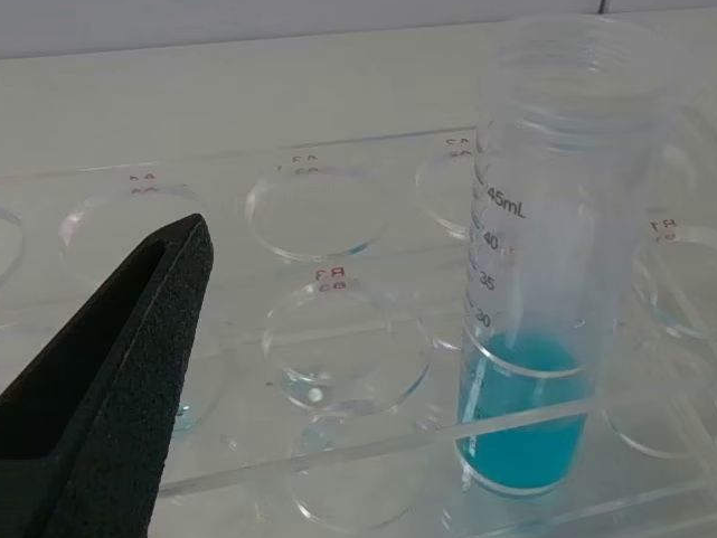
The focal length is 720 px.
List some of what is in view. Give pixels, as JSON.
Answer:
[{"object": "clear rack", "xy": [65, 303]}]

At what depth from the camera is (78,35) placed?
1.088ft

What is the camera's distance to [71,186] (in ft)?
0.908

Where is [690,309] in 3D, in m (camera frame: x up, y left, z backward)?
(-0.014, -0.113, -0.233)

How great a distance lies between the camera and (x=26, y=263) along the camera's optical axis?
252 mm

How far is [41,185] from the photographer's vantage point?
278 mm

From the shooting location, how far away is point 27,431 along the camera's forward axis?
81mm

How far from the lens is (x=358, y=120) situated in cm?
30.5

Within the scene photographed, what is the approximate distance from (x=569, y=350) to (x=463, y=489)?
0.229 ft

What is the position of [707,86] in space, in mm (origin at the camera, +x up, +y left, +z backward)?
(87, -166, -324)

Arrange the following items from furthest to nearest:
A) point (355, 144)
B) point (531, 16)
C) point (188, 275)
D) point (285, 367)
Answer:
point (531, 16) → point (355, 144) → point (285, 367) → point (188, 275)

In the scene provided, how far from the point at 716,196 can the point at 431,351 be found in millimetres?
141

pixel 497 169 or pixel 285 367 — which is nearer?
pixel 497 169

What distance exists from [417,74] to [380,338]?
0.152m

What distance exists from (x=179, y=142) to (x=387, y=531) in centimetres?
17.7

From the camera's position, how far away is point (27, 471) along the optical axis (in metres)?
0.074

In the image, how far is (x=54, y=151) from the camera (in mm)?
291

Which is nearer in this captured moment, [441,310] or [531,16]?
[441,310]
